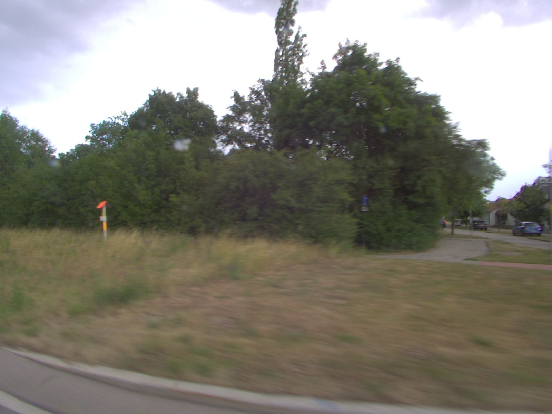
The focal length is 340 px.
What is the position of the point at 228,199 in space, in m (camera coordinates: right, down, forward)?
(-2.13, -0.34, 15.30)

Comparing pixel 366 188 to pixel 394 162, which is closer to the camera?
pixel 394 162

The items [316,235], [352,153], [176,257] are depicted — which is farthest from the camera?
[352,153]

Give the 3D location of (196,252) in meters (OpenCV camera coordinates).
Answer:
(-2.29, 1.27, 9.66)

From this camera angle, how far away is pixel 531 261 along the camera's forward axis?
46.4ft

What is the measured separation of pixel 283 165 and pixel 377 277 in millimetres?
8066

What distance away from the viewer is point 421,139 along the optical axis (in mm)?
19304

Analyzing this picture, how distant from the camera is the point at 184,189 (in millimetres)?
17695

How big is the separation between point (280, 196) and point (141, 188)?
750cm

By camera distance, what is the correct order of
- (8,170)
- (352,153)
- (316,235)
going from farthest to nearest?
(8,170) > (352,153) > (316,235)

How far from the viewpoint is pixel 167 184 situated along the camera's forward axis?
1779 centimetres

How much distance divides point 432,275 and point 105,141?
3680 centimetres

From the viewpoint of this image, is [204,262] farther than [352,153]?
No

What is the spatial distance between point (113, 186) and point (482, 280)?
1671cm

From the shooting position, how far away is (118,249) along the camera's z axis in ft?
36.2

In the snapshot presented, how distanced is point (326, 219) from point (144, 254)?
7152 millimetres

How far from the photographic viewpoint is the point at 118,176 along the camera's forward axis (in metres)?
19.0

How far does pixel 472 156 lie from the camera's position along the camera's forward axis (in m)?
17.3

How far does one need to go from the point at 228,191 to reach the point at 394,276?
27.9ft

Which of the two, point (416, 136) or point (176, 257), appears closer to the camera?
point (176, 257)

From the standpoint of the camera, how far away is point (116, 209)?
20.5 meters

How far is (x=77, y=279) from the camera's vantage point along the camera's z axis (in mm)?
7897

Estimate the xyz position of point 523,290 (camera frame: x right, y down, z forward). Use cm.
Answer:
(500, 163, 701)
